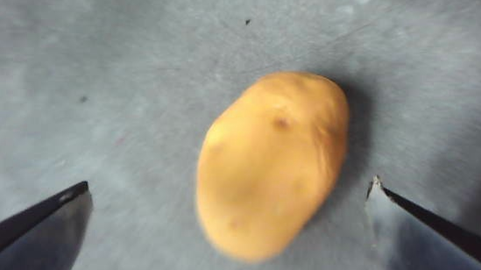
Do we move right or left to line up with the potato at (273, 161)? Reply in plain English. To center on the potato at (273, 161), the arm must translate right.
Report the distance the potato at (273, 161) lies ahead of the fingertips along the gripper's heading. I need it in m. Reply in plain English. For the fingertips to be even with the potato at (273, 161), the arm must advance 0.034 m.
